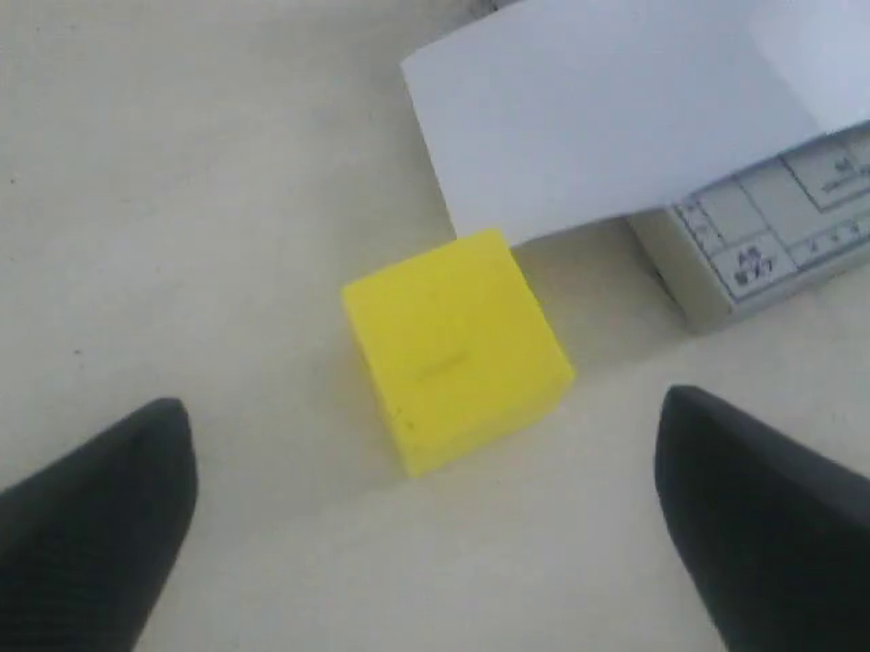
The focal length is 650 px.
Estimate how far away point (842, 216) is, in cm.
26.7
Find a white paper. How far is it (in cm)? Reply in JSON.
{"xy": [598, 122], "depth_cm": 28.1}
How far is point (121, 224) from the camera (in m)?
0.301
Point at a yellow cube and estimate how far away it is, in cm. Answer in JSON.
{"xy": [451, 351], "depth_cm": 21.8}
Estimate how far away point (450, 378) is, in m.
0.214
